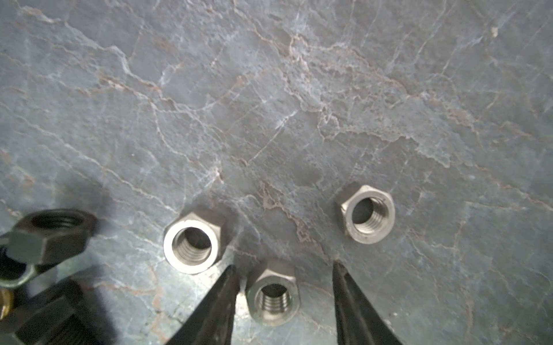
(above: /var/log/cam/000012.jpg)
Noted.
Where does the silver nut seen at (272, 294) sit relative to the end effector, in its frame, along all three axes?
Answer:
I'd say 0.9 cm left, 1.0 cm down and 0.0 cm forward.
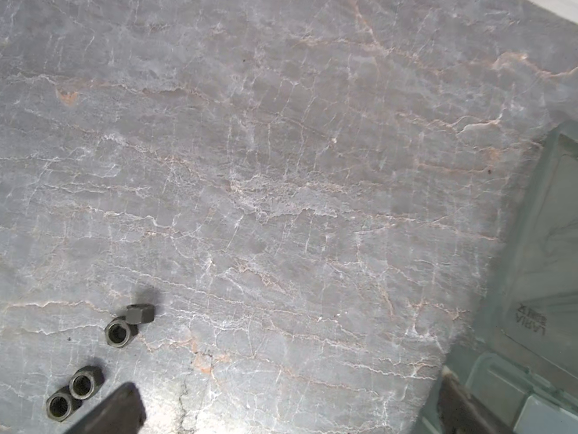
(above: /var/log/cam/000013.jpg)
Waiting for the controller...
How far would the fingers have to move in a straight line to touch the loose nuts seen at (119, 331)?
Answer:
Looks like 21.3 cm.
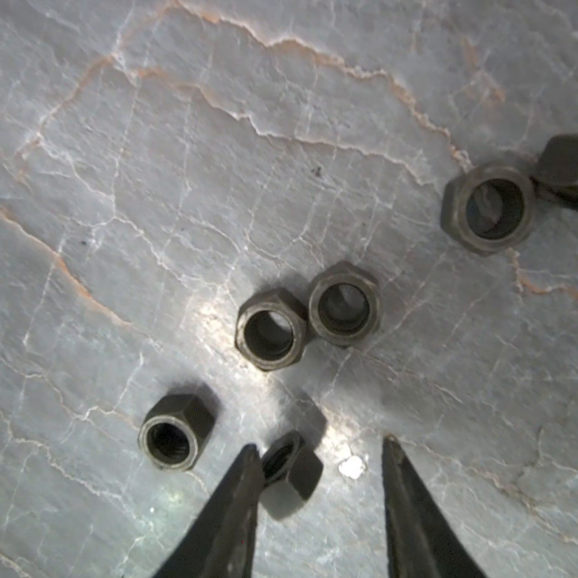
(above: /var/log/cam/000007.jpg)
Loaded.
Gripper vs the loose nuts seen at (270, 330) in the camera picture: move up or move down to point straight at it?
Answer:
Move up in the image.
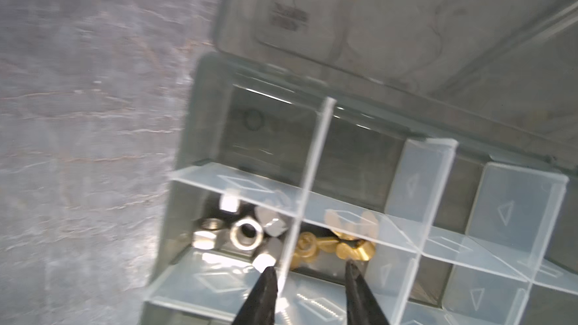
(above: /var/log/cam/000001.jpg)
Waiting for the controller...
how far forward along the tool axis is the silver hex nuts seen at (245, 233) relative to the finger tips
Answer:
About 6.9 cm, forward only.
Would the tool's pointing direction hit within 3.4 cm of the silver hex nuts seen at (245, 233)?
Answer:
nope
